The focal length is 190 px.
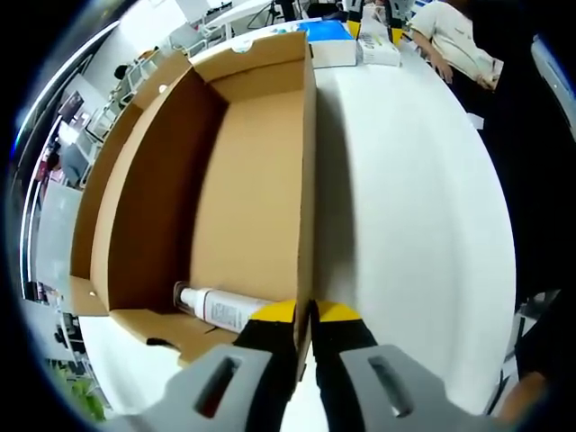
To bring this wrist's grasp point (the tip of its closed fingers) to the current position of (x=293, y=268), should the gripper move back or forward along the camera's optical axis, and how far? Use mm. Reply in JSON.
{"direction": "forward", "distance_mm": 28}

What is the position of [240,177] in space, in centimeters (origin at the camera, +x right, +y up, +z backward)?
(-6.2, 4.2, -18.7)

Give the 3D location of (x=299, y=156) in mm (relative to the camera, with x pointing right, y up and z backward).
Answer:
(-1, 61, -181)

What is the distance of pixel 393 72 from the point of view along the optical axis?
0.671 feet

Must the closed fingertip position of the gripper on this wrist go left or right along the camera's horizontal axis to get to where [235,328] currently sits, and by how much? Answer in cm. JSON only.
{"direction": "left", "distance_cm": 4.5}

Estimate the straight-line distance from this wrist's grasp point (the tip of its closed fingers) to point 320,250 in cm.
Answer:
4.4

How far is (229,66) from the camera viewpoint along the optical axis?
0.170 meters

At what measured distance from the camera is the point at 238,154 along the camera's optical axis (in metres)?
0.197

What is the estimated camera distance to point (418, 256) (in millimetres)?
139

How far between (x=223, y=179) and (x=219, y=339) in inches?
6.15

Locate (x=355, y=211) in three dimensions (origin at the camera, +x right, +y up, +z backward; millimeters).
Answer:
(48, 6, -160)

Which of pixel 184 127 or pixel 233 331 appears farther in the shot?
pixel 184 127

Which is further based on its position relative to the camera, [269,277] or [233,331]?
[269,277]

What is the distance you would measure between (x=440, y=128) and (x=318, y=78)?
180mm

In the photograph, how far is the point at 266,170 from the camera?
0.600ft

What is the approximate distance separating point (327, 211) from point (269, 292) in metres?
0.085

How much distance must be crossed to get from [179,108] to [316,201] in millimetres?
192

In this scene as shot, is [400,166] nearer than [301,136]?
Yes

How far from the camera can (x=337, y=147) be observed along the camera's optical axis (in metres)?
0.181

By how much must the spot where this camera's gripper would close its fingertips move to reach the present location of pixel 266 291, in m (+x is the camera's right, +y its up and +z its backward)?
(-0.026, -0.011, -0.026)

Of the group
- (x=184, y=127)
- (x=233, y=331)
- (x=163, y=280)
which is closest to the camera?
(x=233, y=331)

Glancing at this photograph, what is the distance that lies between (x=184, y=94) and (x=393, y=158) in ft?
0.824

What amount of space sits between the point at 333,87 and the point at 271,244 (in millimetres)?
215

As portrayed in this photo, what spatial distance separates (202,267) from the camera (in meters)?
0.168

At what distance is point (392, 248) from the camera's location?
14.6 cm

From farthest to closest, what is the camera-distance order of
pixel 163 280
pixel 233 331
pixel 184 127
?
pixel 184 127 → pixel 163 280 → pixel 233 331

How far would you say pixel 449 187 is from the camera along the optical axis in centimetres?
14.8
